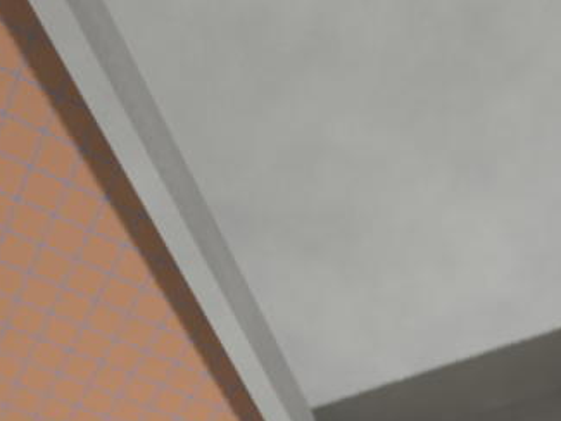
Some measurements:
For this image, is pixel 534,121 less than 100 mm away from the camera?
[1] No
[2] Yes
1

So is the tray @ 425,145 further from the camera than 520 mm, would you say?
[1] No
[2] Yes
1

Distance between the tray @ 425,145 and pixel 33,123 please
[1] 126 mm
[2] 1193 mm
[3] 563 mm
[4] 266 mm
1

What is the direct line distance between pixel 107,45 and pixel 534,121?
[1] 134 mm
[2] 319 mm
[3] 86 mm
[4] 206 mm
1

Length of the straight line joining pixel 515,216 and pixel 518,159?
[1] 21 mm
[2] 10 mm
1

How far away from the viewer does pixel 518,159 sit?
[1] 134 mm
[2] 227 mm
2

